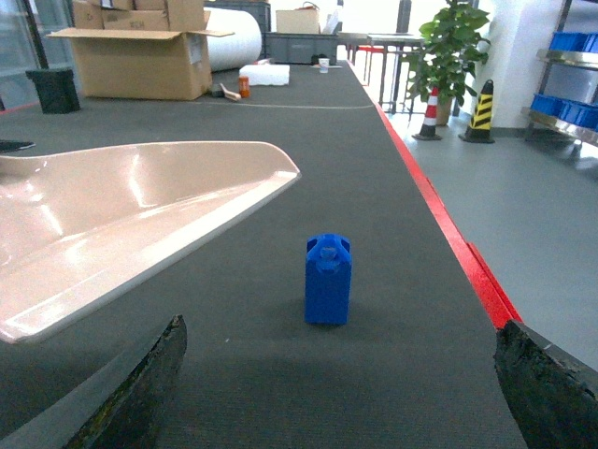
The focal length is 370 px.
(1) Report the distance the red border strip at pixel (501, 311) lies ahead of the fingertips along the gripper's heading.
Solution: I'd say 9.6 inches.
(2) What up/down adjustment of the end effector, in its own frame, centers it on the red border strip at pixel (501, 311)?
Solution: You'd move 8.5 inches down.
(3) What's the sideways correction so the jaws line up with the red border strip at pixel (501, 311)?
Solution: Approximately 8.2 inches right.
